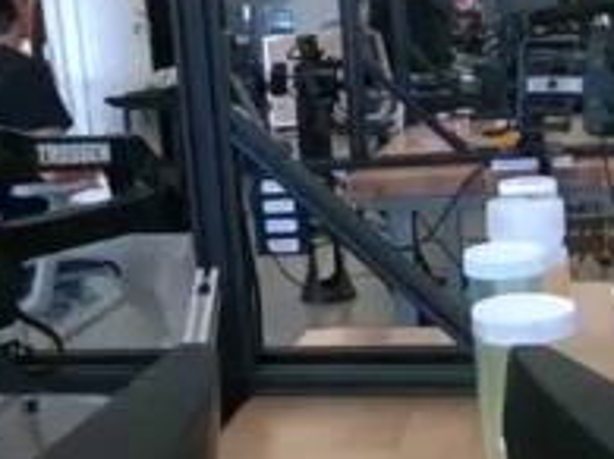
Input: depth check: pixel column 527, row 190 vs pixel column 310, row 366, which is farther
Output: pixel column 310, row 366
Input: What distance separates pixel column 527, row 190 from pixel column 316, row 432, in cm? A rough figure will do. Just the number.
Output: 34
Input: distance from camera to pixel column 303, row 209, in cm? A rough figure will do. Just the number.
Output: 85
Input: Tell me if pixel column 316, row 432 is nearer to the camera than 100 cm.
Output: yes
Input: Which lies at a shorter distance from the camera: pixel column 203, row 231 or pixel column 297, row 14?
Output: pixel column 203, row 231
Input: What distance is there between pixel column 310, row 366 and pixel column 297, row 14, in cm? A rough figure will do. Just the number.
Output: 360
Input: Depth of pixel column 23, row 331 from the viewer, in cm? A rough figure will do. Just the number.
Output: 95
